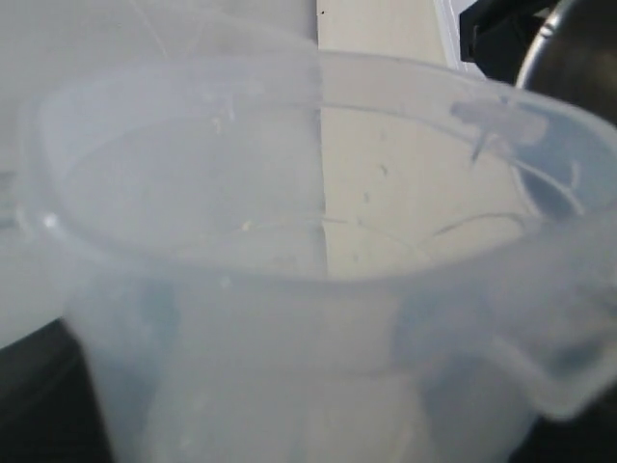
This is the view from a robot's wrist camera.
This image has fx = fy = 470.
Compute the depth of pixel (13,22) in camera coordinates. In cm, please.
approximately 48.3 cm

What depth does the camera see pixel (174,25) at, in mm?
approximately 561 mm

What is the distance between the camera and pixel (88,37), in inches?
approximately 20.2 in

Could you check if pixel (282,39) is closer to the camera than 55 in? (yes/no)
yes

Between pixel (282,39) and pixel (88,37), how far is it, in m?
approximately 0.235 m

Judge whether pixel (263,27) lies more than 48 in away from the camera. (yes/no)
no

